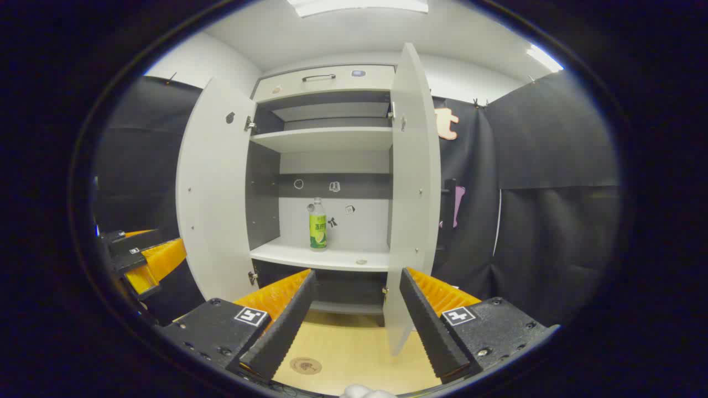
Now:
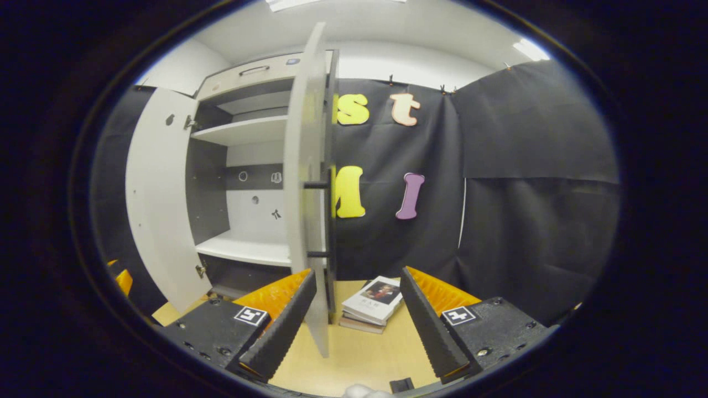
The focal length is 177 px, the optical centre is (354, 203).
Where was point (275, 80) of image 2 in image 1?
[341, 91]
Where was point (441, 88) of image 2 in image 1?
[474, 102]
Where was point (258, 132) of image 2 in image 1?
[322, 141]
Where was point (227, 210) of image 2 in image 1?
[278, 217]
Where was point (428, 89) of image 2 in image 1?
[463, 103]
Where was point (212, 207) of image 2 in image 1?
[266, 213]
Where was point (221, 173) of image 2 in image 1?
[275, 180]
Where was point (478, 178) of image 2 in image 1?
[512, 189]
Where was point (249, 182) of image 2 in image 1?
[304, 190]
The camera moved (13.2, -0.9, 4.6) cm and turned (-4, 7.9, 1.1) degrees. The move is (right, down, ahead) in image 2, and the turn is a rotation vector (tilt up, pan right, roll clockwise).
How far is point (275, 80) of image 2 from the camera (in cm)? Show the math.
In image 1: (341, 91)
Lens distortion: too large to triangulate
Depth by eye ≈ 36.8 cm
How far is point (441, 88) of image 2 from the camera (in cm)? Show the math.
In image 1: (474, 102)
Lens distortion: too large to triangulate
Depth by eye ≈ 83.1 cm
